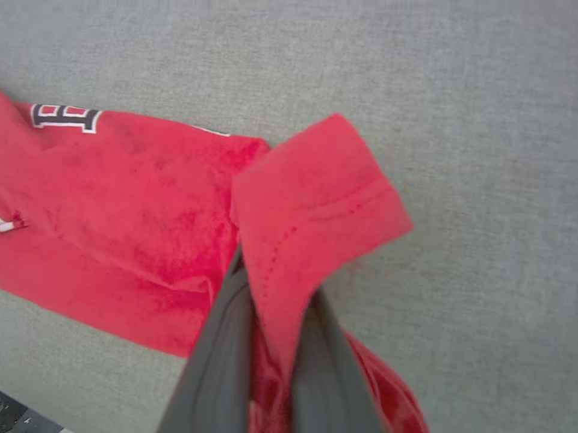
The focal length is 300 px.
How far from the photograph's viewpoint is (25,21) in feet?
0.731

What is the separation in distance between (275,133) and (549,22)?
6.30 inches

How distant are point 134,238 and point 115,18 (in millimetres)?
169

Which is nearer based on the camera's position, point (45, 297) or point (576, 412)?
point (576, 412)

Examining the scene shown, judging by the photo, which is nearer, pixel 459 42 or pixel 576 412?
pixel 576 412

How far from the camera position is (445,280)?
0.482 ft

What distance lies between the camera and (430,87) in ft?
0.524

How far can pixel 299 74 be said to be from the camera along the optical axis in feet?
0.560

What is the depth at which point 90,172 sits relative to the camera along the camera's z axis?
16.7 cm

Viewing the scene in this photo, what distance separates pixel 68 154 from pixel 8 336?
14.3cm

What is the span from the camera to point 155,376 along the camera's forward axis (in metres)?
0.168

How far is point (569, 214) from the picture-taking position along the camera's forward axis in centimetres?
14.3

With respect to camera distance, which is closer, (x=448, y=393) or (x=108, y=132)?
(x=448, y=393)

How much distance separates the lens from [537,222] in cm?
14.4

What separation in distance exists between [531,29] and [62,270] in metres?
0.310

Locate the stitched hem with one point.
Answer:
(317, 205)

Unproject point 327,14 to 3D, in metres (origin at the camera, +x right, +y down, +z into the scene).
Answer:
(0.023, -0.122, 0.175)

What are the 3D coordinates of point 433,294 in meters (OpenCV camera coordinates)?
(0.070, 0.038, 0.147)
